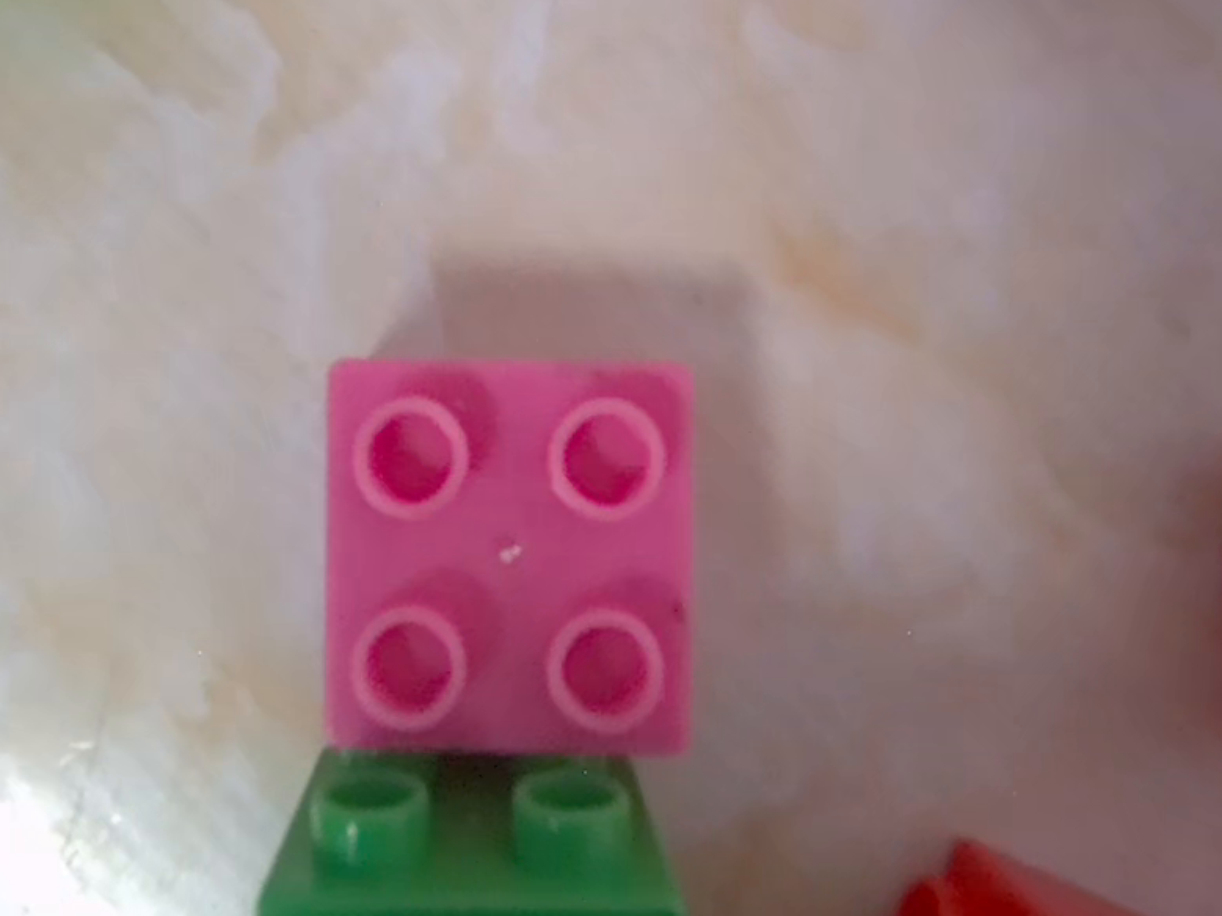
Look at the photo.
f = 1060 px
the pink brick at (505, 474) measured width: 3.1 cm.
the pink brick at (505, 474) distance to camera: 8.9 cm.
